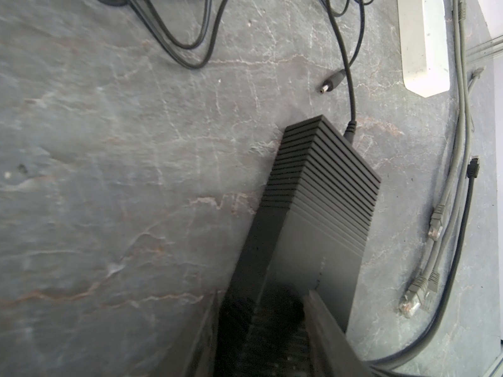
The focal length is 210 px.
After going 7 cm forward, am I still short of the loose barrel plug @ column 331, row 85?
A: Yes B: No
A
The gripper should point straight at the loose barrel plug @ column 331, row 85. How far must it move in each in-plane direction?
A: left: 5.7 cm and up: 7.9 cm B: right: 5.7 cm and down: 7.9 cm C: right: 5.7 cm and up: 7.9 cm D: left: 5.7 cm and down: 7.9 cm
C
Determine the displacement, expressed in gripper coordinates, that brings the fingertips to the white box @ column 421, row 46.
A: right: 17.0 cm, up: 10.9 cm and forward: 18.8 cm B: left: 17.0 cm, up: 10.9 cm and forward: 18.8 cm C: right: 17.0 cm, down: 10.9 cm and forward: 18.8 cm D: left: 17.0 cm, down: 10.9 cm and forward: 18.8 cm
A
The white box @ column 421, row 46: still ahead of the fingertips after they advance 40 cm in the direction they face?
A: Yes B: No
B
